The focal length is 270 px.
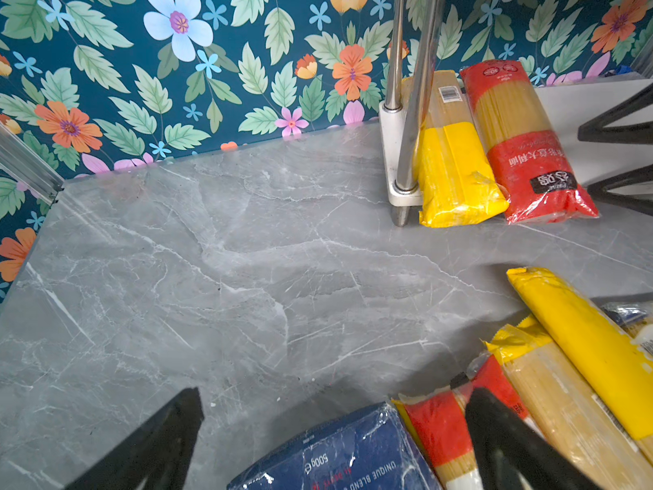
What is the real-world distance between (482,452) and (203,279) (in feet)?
1.19

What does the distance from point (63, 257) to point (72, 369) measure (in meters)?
0.18

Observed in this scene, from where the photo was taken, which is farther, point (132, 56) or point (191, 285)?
point (132, 56)

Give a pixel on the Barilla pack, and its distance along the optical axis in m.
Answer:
(341, 458), 0.200 m

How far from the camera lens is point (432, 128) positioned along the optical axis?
0.34 meters

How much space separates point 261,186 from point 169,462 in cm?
41.2

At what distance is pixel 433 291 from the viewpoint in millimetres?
328

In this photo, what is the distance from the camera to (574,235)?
34.6 cm

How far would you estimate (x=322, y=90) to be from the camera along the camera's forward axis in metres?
0.50

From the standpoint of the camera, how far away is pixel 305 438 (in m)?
0.21

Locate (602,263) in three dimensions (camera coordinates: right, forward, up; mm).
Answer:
(342, 322, -21)

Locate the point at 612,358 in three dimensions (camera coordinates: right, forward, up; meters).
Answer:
(0.244, 0.221, -0.091)

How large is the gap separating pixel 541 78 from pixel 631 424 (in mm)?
591

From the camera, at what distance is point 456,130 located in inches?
12.71

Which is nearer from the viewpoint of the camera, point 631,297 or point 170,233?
point 631,297

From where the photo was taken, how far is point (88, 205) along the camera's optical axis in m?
0.48

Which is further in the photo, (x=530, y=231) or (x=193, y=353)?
(x=530, y=231)

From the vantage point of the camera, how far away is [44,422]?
30.5 centimetres
